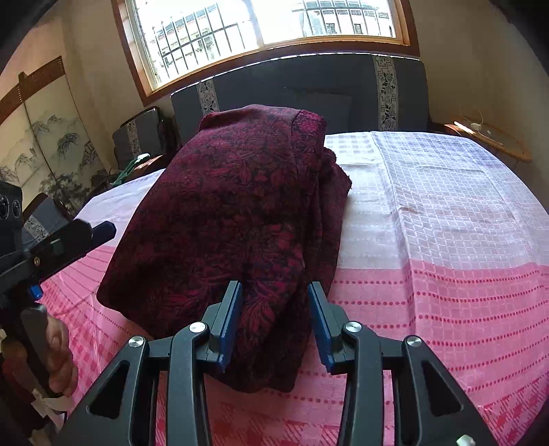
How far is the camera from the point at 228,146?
196mm

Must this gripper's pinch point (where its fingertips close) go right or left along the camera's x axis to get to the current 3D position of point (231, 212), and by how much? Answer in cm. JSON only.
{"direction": "left", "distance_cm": 3.4}

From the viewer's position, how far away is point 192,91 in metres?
1.038

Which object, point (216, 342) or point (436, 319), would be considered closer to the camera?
point (216, 342)

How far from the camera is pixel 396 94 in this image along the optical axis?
803 mm

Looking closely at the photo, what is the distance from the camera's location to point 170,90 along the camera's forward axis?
3.774 feet

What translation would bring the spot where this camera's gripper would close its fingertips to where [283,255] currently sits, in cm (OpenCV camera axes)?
(0.6, -2.2, 1.6)

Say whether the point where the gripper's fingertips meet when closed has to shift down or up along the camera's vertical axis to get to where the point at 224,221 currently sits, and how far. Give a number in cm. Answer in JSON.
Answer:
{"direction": "up", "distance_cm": 4.6}

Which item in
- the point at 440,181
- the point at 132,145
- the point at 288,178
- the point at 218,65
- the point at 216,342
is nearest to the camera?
the point at 216,342

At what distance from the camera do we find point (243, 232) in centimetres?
16.1

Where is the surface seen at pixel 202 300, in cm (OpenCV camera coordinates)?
(-5.1, 4.8, 14.1)

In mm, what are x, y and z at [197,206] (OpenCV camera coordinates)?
(-64, -23, 169)

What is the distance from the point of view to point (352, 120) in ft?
3.188

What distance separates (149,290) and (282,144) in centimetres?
18.0

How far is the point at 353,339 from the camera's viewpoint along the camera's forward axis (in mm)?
70

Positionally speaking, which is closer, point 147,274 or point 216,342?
point 216,342

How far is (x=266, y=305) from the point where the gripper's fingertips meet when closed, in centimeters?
1.0

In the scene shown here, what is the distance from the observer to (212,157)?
190 millimetres

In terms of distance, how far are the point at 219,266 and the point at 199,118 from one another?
1.321m

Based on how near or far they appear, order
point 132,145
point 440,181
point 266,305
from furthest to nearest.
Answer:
point 132,145, point 440,181, point 266,305

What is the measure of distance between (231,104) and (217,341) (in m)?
1.294

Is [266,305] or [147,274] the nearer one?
[266,305]

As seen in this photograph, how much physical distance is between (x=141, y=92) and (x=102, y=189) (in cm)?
84.4

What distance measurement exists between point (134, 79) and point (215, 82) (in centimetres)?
83.0

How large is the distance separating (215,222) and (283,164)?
0.075 m

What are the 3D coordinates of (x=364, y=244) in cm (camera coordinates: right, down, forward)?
(10.6, 1.2, 23.1)

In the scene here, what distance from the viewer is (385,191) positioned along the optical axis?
0.285 m
